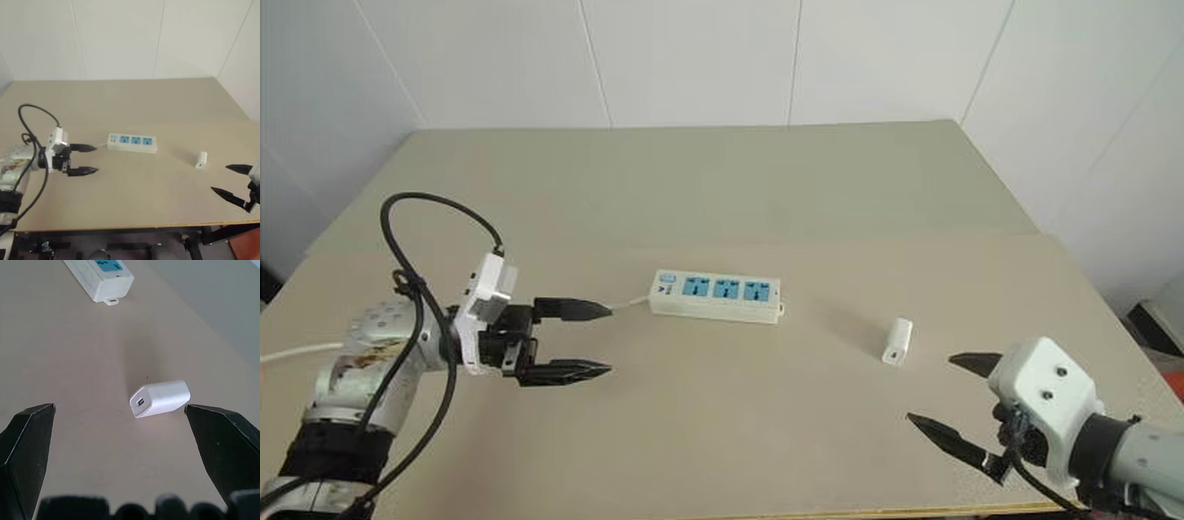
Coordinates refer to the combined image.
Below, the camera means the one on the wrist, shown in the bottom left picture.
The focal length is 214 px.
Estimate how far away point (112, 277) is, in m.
0.264
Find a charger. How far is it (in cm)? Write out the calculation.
Pixel: (158, 397)
Endpoints: (129, 404), (190, 391)
Size in the image = sqrt((190 - 129)**2 + (404 - 391)**2) = 62 px
Actual size ~ 6.1 cm
Depth = focal length * actual size / size in the image = 214 * 6.1 / 62 = 21.1 cm
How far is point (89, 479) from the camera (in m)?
0.182
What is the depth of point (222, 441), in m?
0.075
